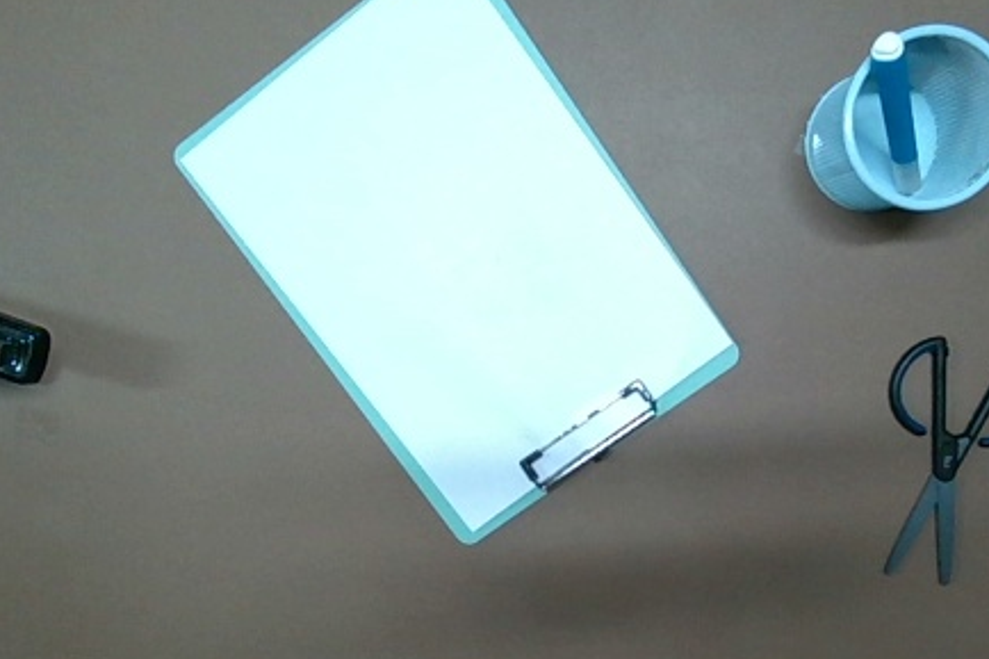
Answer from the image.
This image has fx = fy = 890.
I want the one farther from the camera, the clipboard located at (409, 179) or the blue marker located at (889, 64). The farther one is the clipboard.
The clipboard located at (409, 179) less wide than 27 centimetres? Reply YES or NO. YES
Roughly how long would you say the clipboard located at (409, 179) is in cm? Around 30.6 centimetres long.
